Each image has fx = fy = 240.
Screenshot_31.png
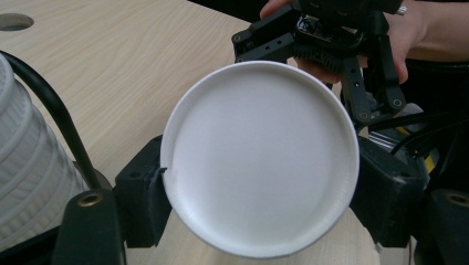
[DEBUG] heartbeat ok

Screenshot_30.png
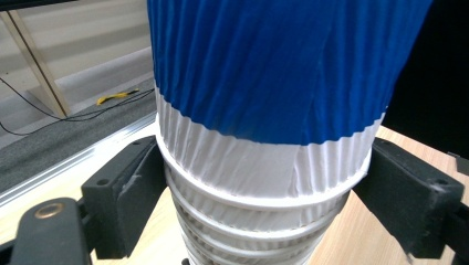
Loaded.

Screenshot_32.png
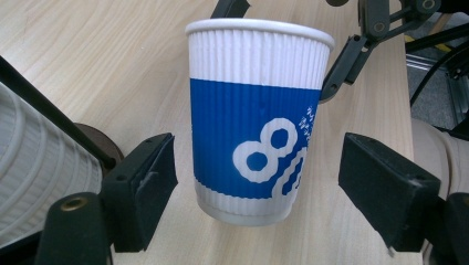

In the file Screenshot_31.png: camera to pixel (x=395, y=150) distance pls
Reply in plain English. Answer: The camera is separated from pixel (x=395, y=150) by 52.7in.
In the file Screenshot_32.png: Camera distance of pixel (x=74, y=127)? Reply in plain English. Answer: The z-distance from the camera to pixel (x=74, y=127) is 5.1in.
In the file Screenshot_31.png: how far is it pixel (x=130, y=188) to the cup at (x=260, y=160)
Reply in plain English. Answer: A string stretched from pixel (x=130, y=188) to the cup at (x=260, y=160) would measure 1.5in.
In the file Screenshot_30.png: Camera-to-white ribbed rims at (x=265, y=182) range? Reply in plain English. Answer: Looking through the camera, the white ribbed rims at (x=265, y=182) are about 2.2in away.
